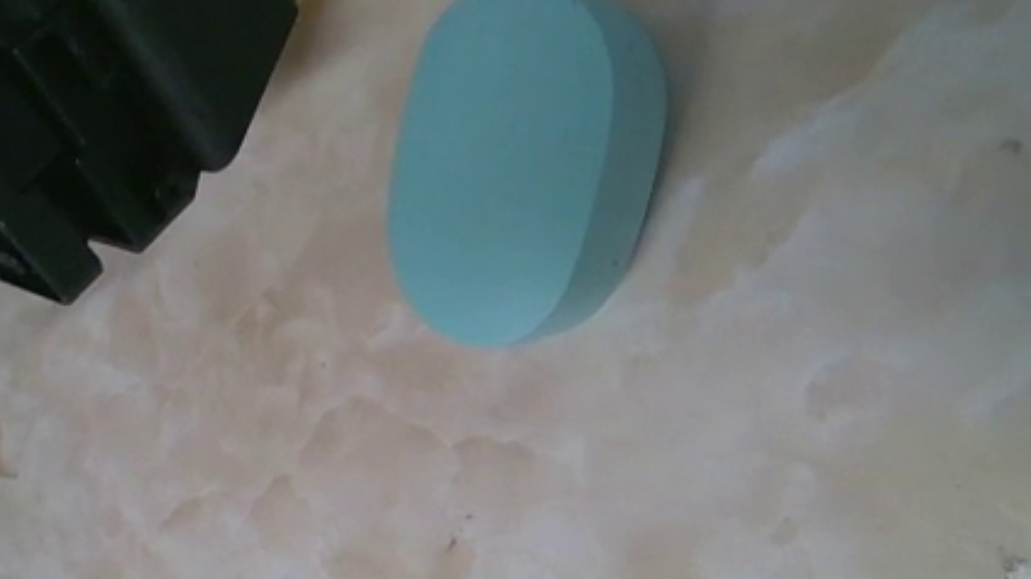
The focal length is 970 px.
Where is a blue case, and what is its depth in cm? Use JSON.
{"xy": [519, 155], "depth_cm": 14.9}
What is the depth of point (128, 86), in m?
0.168
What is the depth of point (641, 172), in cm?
15.1
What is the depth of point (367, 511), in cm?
21.6
